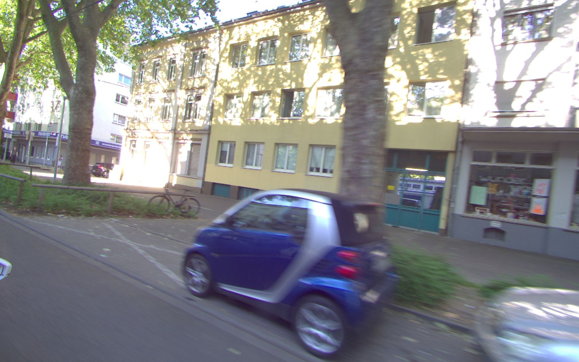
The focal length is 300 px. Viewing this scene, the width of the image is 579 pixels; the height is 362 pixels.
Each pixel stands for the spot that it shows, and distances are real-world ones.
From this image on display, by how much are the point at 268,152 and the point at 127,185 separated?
1231 cm

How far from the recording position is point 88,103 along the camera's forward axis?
37.1ft

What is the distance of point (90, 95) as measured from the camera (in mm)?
11338

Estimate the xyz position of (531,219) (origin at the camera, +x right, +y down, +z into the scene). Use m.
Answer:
(12.40, 1.49, 15.32)

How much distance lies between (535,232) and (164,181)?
2471cm

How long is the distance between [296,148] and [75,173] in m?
11.6

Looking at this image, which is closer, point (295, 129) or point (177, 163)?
point (295, 129)

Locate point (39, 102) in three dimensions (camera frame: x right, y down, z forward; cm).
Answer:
(-3494, -1161, 4131)

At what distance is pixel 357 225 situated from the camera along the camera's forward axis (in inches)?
118

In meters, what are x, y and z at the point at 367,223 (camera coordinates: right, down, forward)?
(0.82, 0.35, 3.20)

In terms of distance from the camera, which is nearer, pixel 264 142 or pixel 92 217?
pixel 92 217

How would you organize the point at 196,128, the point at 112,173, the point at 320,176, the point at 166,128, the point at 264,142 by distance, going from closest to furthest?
the point at 320,176 → the point at 264,142 → the point at 196,128 → the point at 166,128 → the point at 112,173

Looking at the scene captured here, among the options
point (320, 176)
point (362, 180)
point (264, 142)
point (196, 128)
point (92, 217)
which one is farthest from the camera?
point (196, 128)

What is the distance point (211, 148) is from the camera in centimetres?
2250

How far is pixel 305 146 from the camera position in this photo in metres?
18.2

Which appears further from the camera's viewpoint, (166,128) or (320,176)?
(166,128)

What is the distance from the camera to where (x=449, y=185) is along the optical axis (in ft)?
46.4

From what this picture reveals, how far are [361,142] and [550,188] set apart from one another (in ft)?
39.6

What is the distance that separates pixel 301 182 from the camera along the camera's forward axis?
18.2 metres

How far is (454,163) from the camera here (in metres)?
14.1

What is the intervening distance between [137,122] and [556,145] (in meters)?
30.3

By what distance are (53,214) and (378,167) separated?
27.9ft

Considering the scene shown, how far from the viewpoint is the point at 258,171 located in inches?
787
